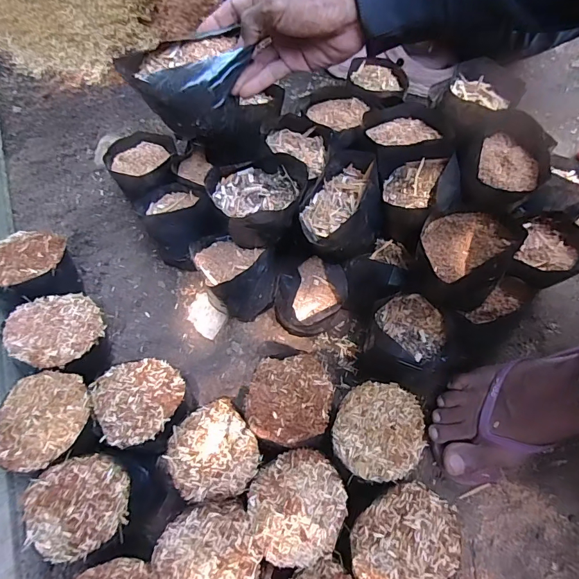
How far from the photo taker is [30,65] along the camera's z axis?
0.855 metres

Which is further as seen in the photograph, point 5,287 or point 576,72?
point 576,72

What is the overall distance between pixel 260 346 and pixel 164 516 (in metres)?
0.222

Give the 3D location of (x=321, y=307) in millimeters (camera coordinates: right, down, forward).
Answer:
(38, 21, 496)

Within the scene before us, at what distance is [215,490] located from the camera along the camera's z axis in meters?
0.396

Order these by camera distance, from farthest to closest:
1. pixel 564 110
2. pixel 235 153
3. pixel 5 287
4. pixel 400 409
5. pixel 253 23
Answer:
pixel 564 110, pixel 235 153, pixel 5 287, pixel 400 409, pixel 253 23

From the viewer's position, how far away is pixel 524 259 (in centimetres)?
50.4

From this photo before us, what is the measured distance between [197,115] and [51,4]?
2.456ft

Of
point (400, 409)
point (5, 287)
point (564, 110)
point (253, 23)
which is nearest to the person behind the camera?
point (253, 23)

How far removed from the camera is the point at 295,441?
0.402 m

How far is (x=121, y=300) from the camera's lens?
58.5 cm

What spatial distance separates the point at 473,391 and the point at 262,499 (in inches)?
10.66

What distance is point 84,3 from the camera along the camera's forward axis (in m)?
0.851

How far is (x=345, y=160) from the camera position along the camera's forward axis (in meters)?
0.468

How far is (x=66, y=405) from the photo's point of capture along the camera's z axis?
0.415m

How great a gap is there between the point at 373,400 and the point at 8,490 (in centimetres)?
37.7

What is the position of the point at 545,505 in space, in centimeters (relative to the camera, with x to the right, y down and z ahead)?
(28.6, 24.1, 46.0)

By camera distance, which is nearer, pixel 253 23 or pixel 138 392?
pixel 253 23

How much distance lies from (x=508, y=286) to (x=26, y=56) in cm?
101.5

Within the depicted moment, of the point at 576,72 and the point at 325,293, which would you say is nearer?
the point at 325,293

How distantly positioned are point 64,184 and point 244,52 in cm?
46.8

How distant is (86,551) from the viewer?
13.95 inches

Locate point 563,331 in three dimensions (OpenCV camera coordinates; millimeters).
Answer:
(354, 54, 532)
